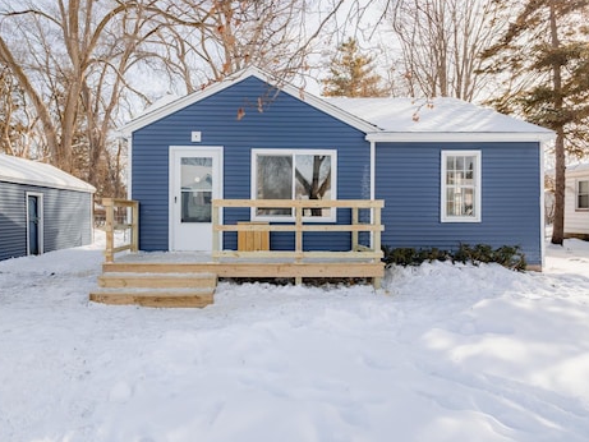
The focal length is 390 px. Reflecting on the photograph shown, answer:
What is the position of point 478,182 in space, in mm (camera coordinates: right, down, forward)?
(3828, -827, 8402)

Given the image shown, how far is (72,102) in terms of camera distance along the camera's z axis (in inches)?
642

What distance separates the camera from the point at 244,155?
776cm

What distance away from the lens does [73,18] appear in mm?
16129

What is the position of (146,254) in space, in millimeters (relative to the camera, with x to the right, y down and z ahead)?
(-2850, 643, 7233)

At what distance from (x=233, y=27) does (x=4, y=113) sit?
24.9 meters

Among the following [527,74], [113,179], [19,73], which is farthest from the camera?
[113,179]

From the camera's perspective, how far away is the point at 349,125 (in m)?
8.03

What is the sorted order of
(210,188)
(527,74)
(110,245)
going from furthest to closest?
(527,74) > (210,188) > (110,245)

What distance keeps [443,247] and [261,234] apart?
154 inches

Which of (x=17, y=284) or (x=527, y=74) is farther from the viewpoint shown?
(x=527, y=74)

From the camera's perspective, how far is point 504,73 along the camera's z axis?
1298 centimetres

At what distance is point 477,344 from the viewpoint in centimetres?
371

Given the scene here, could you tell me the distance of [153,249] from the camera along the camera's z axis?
7.65 meters

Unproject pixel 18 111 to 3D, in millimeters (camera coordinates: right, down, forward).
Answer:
(-16679, -6599, 22118)

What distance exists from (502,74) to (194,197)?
11.2 metres

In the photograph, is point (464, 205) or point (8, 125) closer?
point (464, 205)

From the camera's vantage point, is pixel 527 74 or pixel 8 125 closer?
pixel 527 74

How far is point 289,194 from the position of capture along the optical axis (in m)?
7.90

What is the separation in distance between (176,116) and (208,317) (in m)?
4.59

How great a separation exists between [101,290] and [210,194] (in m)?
3.10

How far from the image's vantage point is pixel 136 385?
2883 millimetres

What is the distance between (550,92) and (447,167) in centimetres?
460
